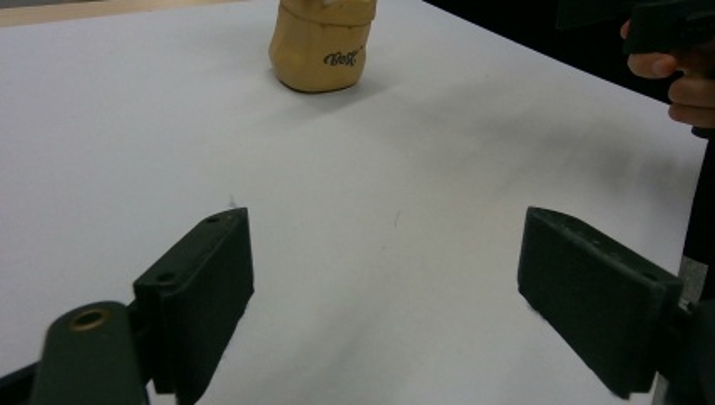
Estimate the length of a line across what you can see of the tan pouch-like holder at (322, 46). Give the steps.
Actual size ≈ 7.9 cm
Opposite edges: (270, 46), (365, 46)
Size in the image = 365 - 270 = 95 px
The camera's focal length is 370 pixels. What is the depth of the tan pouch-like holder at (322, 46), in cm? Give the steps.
Distance from the camera = focal length · actual size / size in the image = 370 · 7.9 / 95 = 30.8 cm
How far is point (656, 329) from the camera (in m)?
0.064
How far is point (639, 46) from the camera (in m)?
0.193
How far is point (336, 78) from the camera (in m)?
0.314
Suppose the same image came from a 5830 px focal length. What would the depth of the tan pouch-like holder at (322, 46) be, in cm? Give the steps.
Distance from the camera = focal length · actual size / size in the image = 5830 · 7.9 / 95 = 484.8 cm
